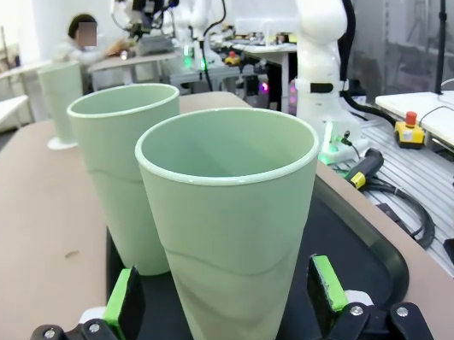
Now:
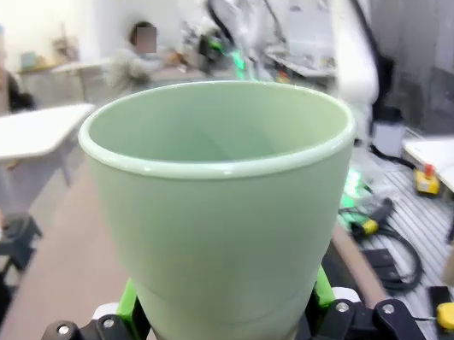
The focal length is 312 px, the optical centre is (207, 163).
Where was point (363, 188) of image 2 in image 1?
[340, 142]
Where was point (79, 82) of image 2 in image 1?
[21, 87]
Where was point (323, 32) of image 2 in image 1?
[271, 8]
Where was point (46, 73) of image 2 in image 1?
out of view
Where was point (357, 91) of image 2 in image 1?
[322, 24]
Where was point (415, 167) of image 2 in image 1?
[393, 119]
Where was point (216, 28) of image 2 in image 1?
out of view
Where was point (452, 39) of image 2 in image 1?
[404, 11]
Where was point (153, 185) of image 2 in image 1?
moved
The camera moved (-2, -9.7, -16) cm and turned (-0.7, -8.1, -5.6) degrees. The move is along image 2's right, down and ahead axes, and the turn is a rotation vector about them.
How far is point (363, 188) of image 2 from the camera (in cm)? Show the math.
Match in image 1: (340, 142)
Lens distortion: too large to triangulate
Depth ≈ 82.8 cm
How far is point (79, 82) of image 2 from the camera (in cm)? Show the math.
Match in image 1: (21, 87)
Lens distortion: too large to triangulate
Depth ≈ 373.7 cm
